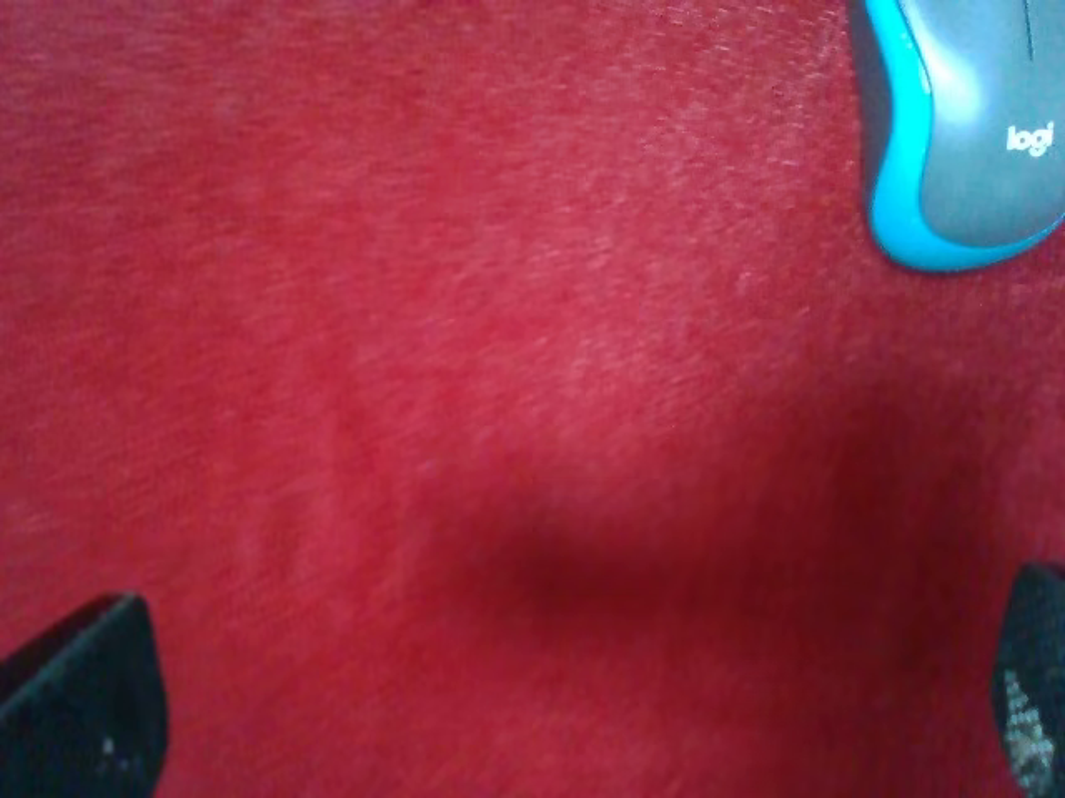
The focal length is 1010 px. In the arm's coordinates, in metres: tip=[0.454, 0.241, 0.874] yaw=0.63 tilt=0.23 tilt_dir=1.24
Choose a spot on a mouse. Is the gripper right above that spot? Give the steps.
Mouse: pixel (959, 78)
Where the gripper would land: (449, 381)
Offset right in the image ~ 0.108 m
Offset up in the image ~ 0.071 m
Image right, in the arm's axes = (cos(yaw), sin(yaw)) = (cos(0.63), sin(0.63)) = (0.808, 0.589)
Image up, in the arm's axes = (-sin(yaw), cos(yaw)) = (-0.589, 0.808)
Move = offset right * image right + offset up * image up = 0.108 * (0.808, 0.589) + 0.071 * (-0.589, 0.808) = (0.045, 0.121) m
New position = tip + move = (0.454, 0.241) + (0.045, 0.121) = (0.499, 0.362) m
Length of the move = sqrt(0.045**2 + 0.121**2) = 0.129 m
Lined up (within 0.02 m)? 0.129 >= 0.02, so no
